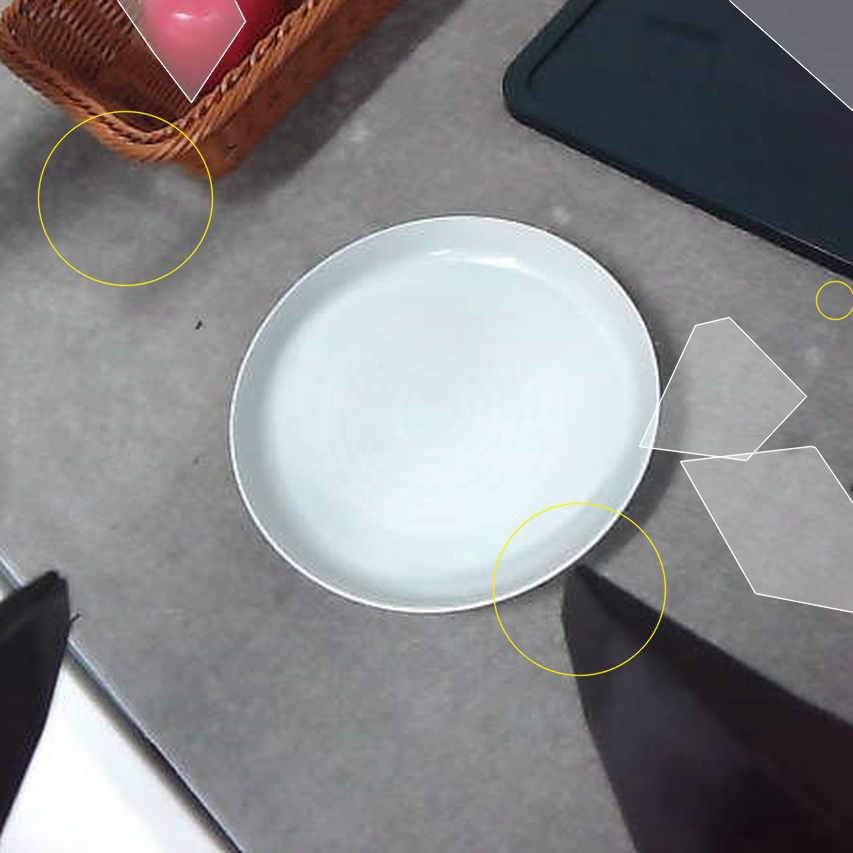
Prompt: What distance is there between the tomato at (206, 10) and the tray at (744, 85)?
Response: 0.269 meters

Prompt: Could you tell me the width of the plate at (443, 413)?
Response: 0.185 meters

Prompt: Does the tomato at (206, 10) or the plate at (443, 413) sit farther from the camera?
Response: the tomato

